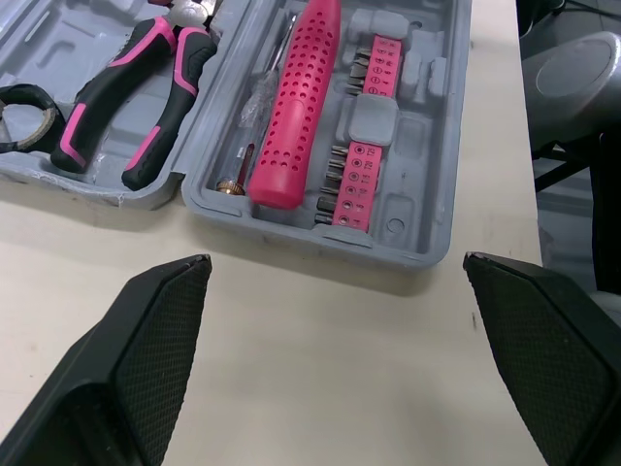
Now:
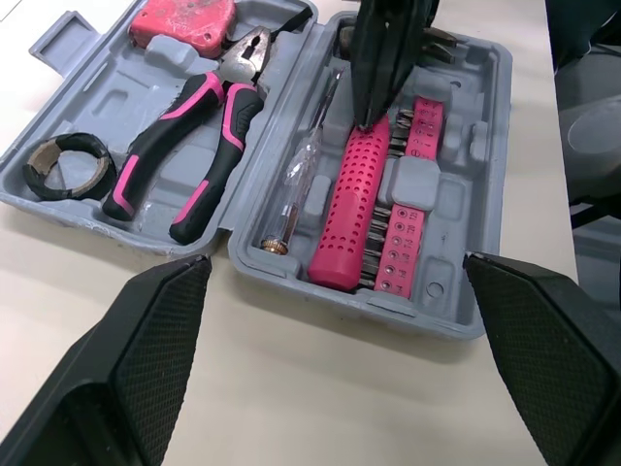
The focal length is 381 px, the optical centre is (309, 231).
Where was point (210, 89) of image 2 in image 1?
[159, 34]
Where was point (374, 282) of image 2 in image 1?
[331, 217]
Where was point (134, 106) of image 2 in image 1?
[80, 56]
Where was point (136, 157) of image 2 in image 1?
[83, 106]
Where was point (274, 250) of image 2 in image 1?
[230, 192]
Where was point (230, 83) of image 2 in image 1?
[181, 28]
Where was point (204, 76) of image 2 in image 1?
[152, 20]
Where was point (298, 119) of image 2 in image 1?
[252, 62]
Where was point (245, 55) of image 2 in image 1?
[195, 0]
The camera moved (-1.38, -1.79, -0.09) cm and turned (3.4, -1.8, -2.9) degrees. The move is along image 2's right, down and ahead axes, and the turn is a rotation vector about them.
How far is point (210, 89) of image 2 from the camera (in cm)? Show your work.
Same point in image 1: (159, 34)
Lens distortion: small
With the camera's turn undone = (159, 34) rotated by (-3.4, 1.8, 2.9) degrees = (186, 57)
Disparity in y = 57 - 89 = -32 px
Pixels from centre = 57 - 231 = -174 px
Depth = (focal length × move down - pixels from centre × move ahead) / disparity = (381 × (-1.79) - (-174) × (-0.09)) / (-32) = (-681.99 - 15.66) / (-32) = -697.65 / (-32) = 21.8 cm
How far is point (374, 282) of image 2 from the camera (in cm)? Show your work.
Same point in image 1: (331, 217)
Lens distortion: small
With the camera's turn undone = (331, 217) rotated by (-3.4, 1.8, 2.9) degrees = (343, 241)
Disparity in y = 241 - 282 = -41 px
Pixels from centre = 241 - 231 = 10 px
Depth = (focal length × move down - pixels from centre × move ahead) / disparity = (381 × (-1.79) - 10 × (-0.09)) / (-41) = (-681.99 - (-0.9)) / (-41) = -681.09 / (-41) = 16.6 cm
